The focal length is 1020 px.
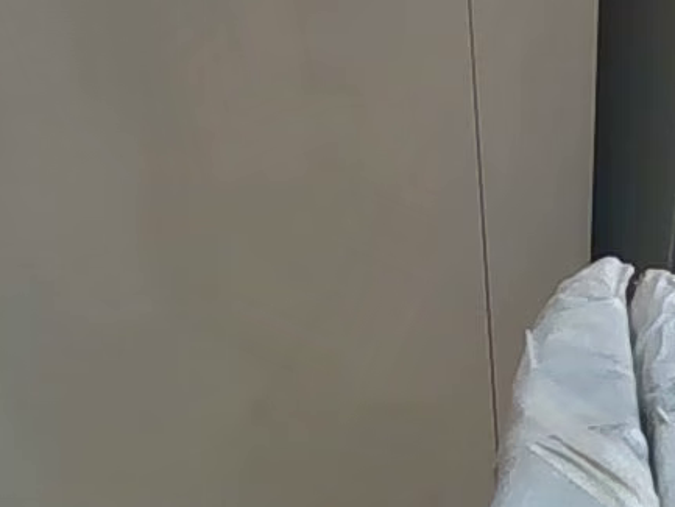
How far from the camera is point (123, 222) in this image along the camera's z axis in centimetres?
35.5

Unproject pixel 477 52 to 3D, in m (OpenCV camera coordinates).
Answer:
(0.056, -0.078, 0.397)

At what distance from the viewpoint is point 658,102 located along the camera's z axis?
45.6cm

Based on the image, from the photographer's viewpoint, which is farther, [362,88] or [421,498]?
[421,498]

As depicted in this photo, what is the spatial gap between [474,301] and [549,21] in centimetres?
13.4

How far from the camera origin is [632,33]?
450 millimetres

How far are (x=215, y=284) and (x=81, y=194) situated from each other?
6.5 centimetres

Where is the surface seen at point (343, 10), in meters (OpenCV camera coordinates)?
(0.004, -0.081, 0.356)

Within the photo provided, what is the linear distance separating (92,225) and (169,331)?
0.185 feet

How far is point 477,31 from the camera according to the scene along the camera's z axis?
1.286 feet

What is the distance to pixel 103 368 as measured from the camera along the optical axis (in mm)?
381

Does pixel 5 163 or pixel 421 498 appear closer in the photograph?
pixel 5 163

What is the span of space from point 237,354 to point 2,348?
8.9 centimetres

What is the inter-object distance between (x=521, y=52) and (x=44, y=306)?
20.2 cm

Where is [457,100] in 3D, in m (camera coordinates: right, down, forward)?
(0.049, -0.060, 0.403)

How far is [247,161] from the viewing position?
0.37 metres

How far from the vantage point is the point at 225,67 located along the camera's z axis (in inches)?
13.57

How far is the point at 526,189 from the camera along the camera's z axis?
45.2 centimetres

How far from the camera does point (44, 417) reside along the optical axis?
379 mm

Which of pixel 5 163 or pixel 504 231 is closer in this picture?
pixel 5 163

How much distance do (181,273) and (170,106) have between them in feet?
0.21
